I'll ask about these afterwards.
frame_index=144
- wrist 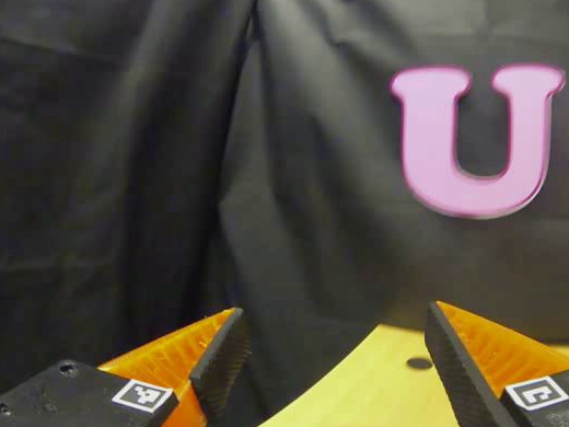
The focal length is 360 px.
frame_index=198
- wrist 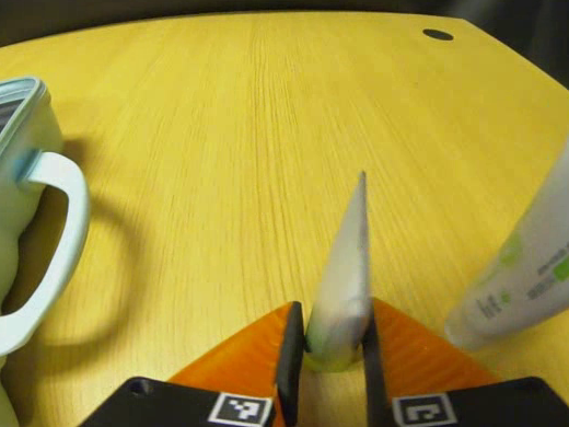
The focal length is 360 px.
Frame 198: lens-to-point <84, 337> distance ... 164 mm
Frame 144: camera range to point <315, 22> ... 707 mm
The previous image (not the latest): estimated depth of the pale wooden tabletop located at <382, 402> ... 512 mm
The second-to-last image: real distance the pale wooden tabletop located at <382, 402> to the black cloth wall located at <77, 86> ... 795 mm
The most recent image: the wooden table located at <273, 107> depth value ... 314 mm
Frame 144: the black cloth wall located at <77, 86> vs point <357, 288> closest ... the black cloth wall located at <77, 86>
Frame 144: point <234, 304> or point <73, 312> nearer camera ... point <73, 312>
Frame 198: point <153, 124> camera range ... 299 mm
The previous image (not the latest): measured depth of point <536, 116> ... 486 mm
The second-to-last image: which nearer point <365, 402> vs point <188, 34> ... point <365, 402>
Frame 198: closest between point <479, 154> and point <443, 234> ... point <443, 234>
